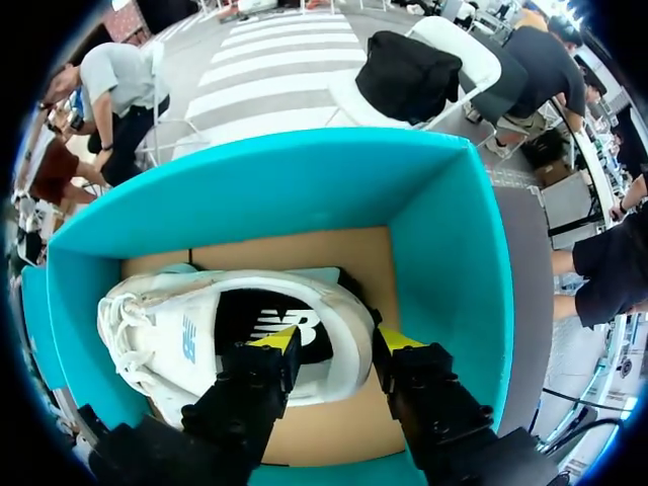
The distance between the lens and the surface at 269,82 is 115.0 centimetres.
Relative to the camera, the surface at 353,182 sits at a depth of 11.0 centimetres.
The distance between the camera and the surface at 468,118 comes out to 121.0 centimetres.
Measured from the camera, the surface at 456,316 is 10.5 centimetres away.
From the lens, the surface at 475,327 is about 8.6 centimetres away.
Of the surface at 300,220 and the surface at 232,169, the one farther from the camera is the surface at 300,220.
